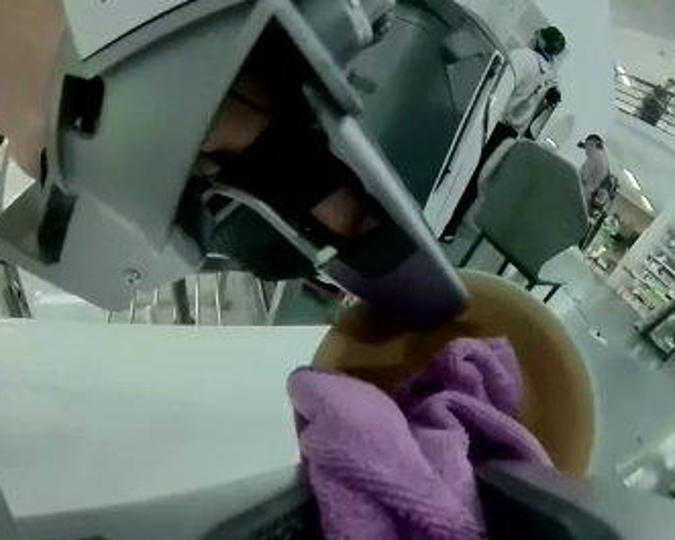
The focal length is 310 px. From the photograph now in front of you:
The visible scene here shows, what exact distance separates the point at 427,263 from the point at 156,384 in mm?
229

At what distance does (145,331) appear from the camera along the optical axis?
0.250m

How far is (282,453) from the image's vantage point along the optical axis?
0.204 meters

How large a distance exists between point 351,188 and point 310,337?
24.3 centimetres

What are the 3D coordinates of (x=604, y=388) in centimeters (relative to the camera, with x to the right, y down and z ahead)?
(143.6, 64.1, 118.0)

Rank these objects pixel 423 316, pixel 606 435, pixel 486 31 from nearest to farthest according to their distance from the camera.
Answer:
1. pixel 423 316
2. pixel 486 31
3. pixel 606 435

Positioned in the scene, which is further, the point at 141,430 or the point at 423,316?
the point at 141,430

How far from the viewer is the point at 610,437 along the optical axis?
2.908 feet

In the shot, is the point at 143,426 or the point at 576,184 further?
the point at 576,184

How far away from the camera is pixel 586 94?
7.019 feet

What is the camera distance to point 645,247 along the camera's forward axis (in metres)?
2.921

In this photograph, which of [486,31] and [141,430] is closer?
[141,430]

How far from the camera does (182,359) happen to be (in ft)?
0.793

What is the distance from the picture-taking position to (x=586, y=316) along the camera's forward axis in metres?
1.915

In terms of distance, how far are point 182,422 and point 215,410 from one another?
0.083ft

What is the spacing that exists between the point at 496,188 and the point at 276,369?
1.064 m

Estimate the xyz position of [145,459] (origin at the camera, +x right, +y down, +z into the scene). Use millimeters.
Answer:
(-134, 119, 174)

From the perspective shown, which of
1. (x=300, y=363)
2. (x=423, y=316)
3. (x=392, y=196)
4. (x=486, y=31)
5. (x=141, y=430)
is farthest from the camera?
(x=486, y=31)

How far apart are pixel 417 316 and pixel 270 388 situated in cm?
18.2

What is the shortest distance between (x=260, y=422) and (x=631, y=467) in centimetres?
156.7

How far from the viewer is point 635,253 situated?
3.029 meters

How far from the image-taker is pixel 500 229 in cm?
102.2

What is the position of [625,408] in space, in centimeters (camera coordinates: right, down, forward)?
(153.0, 74.8, 108.2)
